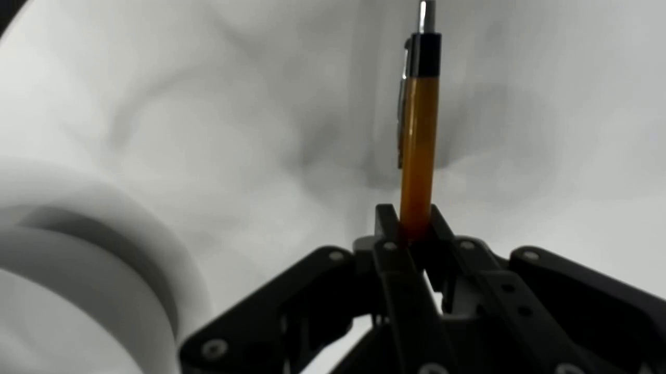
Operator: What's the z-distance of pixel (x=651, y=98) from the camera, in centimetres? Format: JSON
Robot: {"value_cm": 17.8}
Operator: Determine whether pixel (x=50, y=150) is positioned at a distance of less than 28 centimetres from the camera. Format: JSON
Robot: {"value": true}
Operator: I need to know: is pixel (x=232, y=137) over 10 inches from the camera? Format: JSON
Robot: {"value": false}
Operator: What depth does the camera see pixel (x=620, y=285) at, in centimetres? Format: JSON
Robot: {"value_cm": 10.6}
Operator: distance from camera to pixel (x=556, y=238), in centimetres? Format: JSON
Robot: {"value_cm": 20.9}
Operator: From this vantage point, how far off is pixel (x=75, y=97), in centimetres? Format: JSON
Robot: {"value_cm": 19.4}
